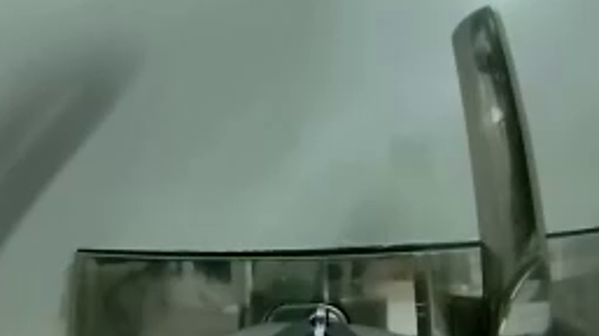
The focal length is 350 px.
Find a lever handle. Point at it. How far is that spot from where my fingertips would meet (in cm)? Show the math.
Where the fingertips would meet: pixel (315, 313), depth ≈ 10.7 cm
Lever handle: pixel (491, 145), depth ≈ 11.8 cm
Ahead = object depth - fingertip depth = 11.8 - 10.7 = 1.1 cm
Right of the fingertips ≈ 6.1 cm
Down from the fingertips ≈ -5.4 cm
Total distance = √(ahead² + right² + down²) = √(1.1² + 6.1² + (-5.4)²) = 8.2 cm
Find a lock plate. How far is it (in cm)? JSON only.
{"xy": [153, 304], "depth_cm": 15.6}
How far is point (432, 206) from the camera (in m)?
0.17
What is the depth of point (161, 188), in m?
0.18
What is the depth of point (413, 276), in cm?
16.2
